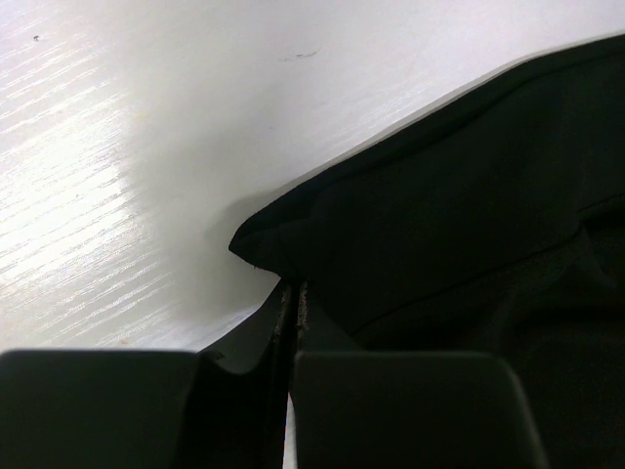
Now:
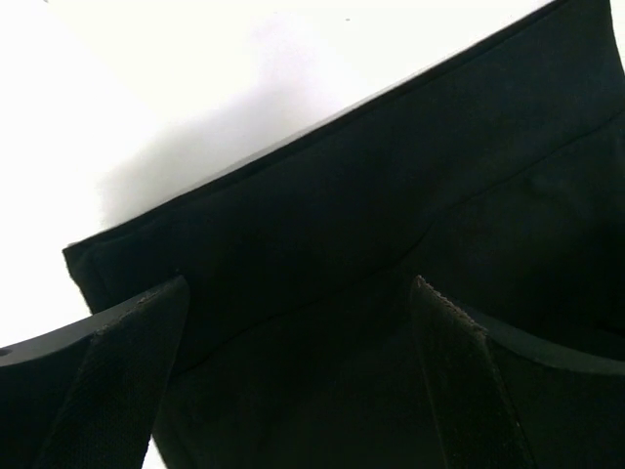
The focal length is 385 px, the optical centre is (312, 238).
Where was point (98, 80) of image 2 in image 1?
out of view
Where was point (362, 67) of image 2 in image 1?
out of view
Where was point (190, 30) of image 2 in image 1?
out of view
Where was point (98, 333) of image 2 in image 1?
on the gripper
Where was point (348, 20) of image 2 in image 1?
out of view
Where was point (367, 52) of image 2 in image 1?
out of view
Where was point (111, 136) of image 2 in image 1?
out of view
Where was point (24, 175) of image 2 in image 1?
out of view
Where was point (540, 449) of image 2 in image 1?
on the gripper
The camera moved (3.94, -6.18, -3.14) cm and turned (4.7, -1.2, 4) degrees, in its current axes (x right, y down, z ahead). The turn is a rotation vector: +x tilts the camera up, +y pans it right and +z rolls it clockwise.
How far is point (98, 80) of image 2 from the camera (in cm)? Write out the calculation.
Same point in image 1: out of view, so can't triangulate
Depth by eye ≈ 14.2 cm
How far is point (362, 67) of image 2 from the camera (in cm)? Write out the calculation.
Same point in image 1: out of view, so can't triangulate
Depth by eye ≈ 17.0 cm
